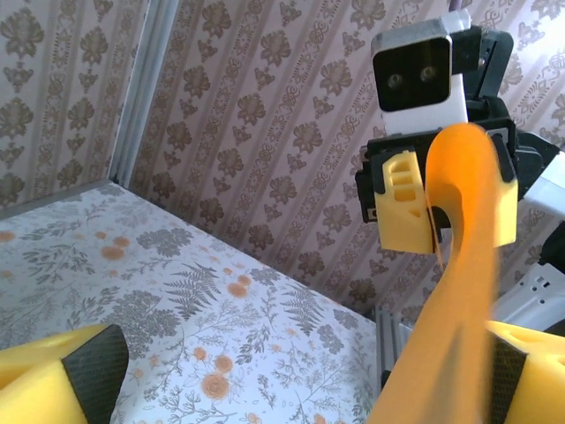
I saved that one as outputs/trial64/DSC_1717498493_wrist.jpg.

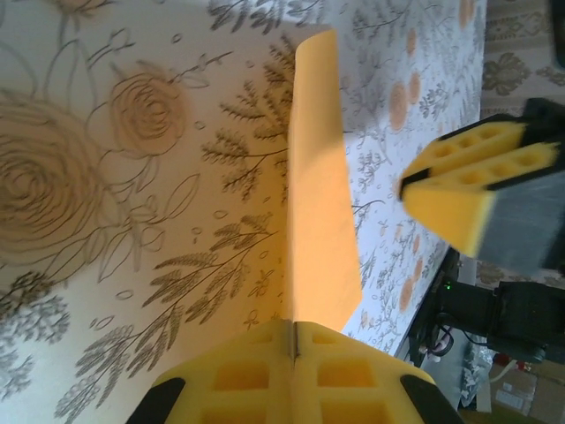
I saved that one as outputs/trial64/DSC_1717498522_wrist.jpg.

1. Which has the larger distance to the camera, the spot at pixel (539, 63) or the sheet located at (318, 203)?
spot at pixel (539, 63)
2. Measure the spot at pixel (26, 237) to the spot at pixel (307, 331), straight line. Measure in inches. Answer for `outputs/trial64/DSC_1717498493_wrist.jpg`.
20.3
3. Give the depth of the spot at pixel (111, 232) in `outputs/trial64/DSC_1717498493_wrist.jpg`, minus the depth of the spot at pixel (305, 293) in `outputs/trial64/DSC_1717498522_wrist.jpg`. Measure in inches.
18.3
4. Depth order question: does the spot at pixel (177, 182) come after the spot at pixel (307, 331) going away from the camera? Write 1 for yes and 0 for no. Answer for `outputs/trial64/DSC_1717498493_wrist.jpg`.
1
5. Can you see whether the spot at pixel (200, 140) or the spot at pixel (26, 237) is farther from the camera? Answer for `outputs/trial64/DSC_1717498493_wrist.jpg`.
spot at pixel (200, 140)
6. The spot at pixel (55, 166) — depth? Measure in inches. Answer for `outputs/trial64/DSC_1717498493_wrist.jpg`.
27.0
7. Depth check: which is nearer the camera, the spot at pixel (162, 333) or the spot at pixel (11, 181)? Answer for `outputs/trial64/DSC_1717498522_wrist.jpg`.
spot at pixel (11, 181)
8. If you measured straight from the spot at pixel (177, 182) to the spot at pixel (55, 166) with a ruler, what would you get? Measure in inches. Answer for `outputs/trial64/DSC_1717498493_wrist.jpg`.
10.4
